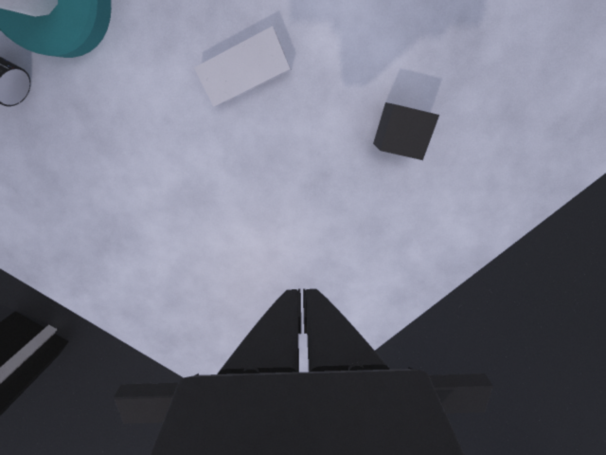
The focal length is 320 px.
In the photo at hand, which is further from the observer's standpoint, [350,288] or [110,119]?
[350,288]

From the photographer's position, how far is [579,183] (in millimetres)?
281

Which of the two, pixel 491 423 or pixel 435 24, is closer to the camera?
pixel 435 24

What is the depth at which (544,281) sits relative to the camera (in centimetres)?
116.9

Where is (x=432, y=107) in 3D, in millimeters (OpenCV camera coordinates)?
(106, -98, 261)

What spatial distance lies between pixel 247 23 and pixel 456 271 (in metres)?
0.291

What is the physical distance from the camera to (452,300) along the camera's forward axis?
1218mm

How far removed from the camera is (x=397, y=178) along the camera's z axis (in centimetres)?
28.6

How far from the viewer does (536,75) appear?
249 millimetres

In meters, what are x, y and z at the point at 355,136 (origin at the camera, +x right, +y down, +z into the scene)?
(0.045, -0.077, 0.273)

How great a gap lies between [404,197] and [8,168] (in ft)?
1.207

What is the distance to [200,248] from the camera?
1.057 feet

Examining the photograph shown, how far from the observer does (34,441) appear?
167.0 centimetres

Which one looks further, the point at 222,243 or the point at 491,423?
the point at 491,423

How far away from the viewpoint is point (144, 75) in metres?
0.260

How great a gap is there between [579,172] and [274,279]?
294mm
